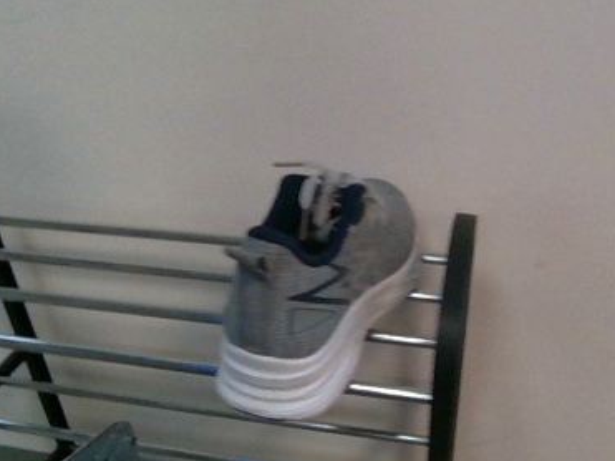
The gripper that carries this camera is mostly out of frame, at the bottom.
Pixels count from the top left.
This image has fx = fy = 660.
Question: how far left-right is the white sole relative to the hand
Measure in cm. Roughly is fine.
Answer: left by 7 centimeters

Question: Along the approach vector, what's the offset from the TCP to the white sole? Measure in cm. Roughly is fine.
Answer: ~26 centimeters

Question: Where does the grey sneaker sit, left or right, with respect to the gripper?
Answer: left

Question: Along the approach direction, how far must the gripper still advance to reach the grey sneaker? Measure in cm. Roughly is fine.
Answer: ~33 centimeters

